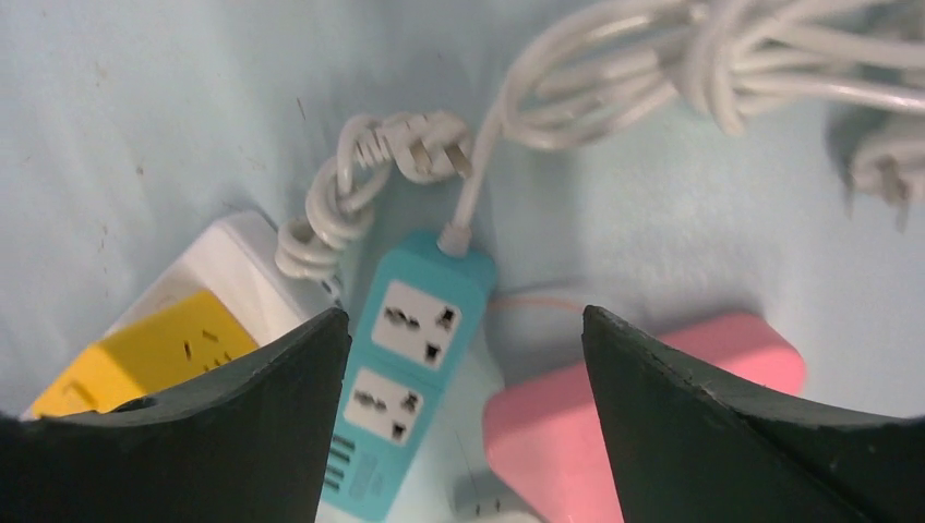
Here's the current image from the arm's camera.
Which way should the camera pan to push the yellow cube socket further from the centre of the view, left or right?
[A] right
[B] left
-> A
In this photo, which edge of the yellow cube socket faces toward the teal power strip: right or left?
[A] left
[B] right
-> B
